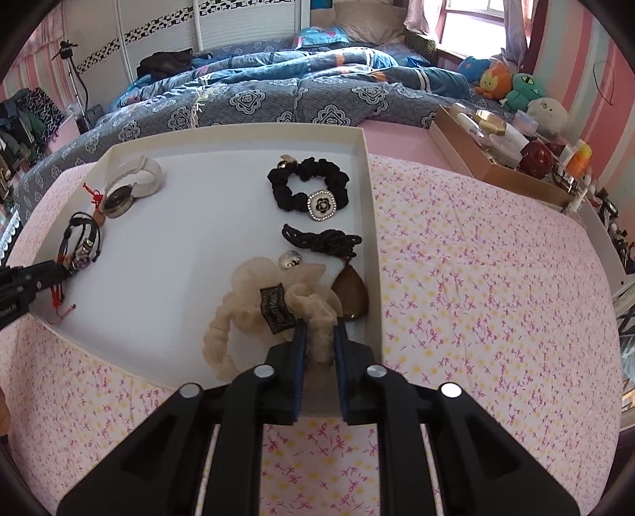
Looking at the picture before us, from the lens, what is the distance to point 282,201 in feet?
0.609

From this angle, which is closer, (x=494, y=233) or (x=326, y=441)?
(x=326, y=441)

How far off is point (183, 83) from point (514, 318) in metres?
1.558

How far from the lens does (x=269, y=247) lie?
17.2 cm

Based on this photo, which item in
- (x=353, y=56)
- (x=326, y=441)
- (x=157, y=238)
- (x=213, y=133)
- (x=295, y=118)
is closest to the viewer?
(x=326, y=441)

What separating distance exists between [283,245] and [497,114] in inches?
31.09

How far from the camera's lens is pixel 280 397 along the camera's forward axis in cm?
6.7

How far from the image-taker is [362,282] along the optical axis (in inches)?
5.85

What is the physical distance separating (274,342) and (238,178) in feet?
0.525

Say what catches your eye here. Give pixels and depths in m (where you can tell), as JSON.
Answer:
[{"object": "black scrunchie", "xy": [310, 187]}, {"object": "floral cloth", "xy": [496, 278], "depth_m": 0.166}, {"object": "white tray", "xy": [369, 206], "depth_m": 0.161}, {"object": "teardrop brown pendant", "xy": [351, 296], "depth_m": 0.143}, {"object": "cream scrunchie", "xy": [254, 314], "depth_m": 0.122}]

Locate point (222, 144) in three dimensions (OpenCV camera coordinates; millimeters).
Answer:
(-105, -128, 232)

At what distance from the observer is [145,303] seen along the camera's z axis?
143mm

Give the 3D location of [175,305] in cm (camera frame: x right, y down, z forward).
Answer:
(-9.7, 3.0, 14.5)

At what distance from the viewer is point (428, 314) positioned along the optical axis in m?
0.150

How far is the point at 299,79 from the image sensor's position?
510 millimetres

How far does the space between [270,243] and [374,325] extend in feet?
0.312

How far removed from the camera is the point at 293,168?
19.8 centimetres

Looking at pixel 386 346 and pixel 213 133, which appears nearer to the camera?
pixel 386 346
